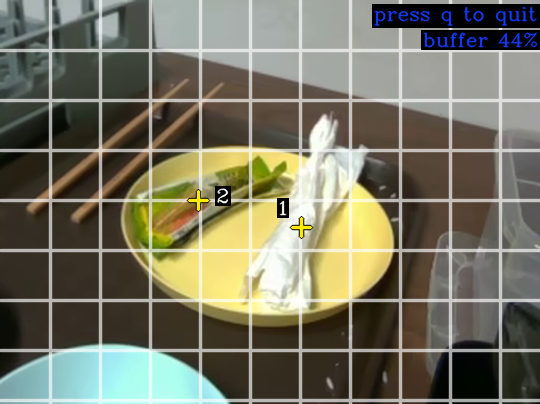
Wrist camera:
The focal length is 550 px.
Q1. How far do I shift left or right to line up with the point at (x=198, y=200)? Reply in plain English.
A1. Maybe 0.7 in to the left.

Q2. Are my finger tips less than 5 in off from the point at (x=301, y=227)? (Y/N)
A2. N

